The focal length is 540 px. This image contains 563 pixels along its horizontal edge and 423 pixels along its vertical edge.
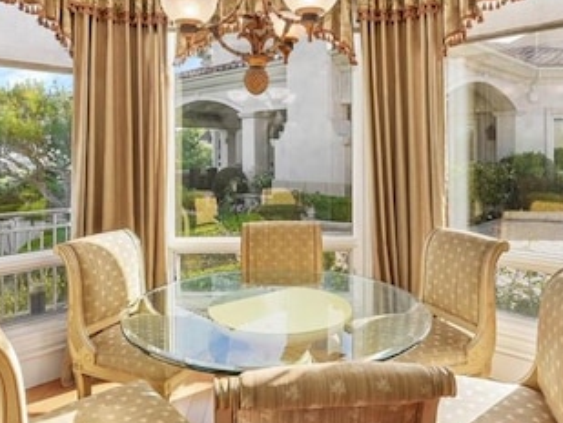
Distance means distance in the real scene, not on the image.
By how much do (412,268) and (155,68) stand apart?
2046 mm

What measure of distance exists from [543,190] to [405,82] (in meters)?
1.04

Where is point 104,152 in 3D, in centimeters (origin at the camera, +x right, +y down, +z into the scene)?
(-108, -38, 327)

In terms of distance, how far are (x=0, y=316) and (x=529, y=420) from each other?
2.91 meters

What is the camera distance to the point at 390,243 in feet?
11.2

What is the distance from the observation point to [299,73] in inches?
142

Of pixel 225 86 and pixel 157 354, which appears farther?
pixel 225 86

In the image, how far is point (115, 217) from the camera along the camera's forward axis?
3.35m

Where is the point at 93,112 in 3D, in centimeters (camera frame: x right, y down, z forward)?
(-114, -61, 322)

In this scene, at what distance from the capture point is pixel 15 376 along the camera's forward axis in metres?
1.48

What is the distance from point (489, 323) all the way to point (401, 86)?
157 cm

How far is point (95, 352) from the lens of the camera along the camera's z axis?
250cm

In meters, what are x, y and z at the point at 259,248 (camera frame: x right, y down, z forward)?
(-0.12, 0.20, 3.09)

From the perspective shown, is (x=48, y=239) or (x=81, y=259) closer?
(x=81, y=259)

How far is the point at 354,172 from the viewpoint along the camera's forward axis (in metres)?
3.60

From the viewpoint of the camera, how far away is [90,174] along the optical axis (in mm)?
3233

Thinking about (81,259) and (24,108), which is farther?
(24,108)

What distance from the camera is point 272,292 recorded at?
257 cm

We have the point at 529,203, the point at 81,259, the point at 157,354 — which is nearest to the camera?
the point at 157,354

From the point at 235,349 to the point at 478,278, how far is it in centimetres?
123

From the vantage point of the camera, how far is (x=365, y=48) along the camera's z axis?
3.32 metres

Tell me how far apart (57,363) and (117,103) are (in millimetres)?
1649

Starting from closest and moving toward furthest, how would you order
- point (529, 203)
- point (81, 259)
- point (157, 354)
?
point (157, 354) → point (81, 259) → point (529, 203)
